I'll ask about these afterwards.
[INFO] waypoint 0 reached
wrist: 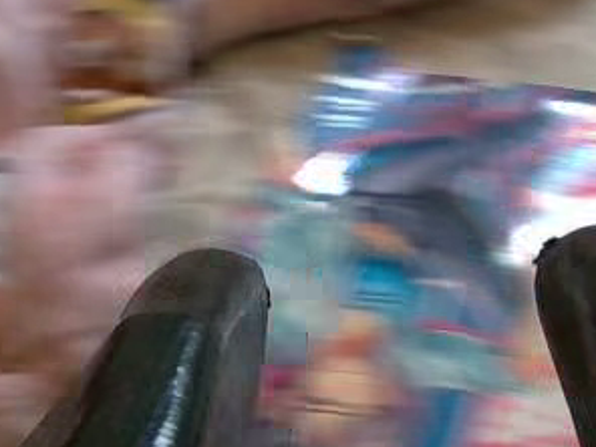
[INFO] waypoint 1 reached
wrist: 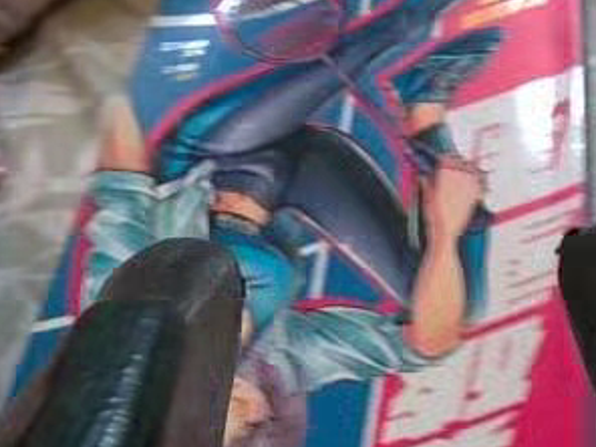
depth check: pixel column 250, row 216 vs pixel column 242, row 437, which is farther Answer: pixel column 250, row 216
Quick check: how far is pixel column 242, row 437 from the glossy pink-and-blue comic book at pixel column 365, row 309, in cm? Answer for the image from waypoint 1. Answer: 4.4 centimeters
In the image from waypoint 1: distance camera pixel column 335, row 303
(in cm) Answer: 20.9 centimeters
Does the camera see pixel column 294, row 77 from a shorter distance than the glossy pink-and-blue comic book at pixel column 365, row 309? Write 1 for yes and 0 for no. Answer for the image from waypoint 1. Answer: 0
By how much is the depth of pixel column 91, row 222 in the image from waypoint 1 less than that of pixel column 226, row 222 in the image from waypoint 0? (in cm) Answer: 5.7 centimeters
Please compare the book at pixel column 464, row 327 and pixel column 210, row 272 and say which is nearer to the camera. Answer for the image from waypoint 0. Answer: pixel column 210, row 272
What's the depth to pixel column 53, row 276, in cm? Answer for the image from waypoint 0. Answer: 23.7 centimeters
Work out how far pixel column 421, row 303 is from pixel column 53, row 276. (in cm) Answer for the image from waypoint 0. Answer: 11.0 centimeters
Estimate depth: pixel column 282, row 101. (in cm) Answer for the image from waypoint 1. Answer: 25.9 centimeters
